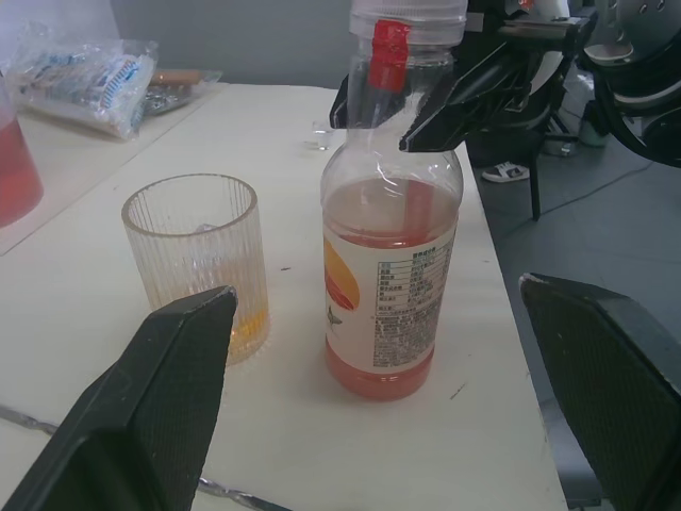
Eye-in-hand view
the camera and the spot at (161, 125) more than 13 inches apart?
yes
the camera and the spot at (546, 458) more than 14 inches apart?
no
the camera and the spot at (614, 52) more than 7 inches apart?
yes
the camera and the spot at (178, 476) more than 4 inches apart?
no
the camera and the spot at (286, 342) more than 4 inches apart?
yes
